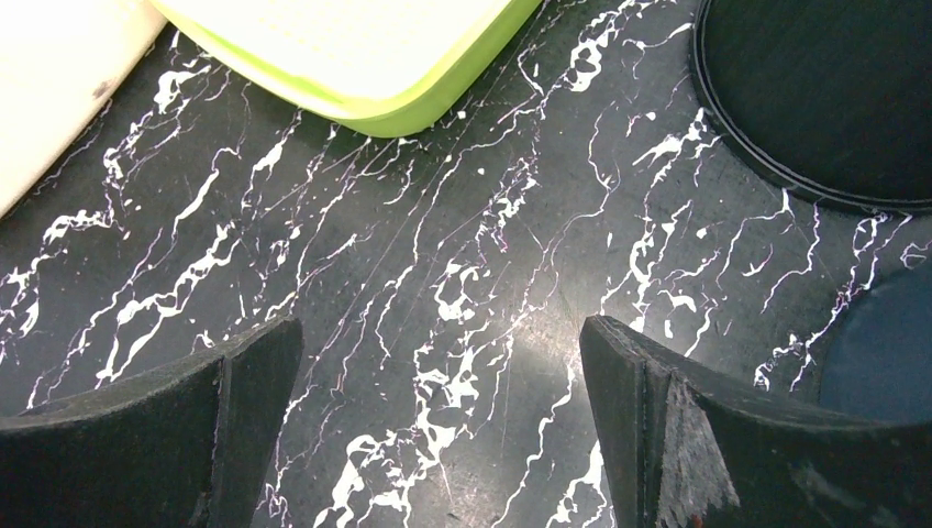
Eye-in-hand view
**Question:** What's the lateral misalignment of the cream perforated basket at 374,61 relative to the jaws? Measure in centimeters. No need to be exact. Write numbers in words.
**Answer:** four centimetres to the left

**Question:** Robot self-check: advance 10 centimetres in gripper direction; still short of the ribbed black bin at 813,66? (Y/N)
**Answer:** Y

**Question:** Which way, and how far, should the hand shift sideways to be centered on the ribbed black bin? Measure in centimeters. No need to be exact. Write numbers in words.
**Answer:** nineteen centimetres to the right

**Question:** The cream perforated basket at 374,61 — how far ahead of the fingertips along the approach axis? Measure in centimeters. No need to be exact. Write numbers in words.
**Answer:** eighteen centimetres

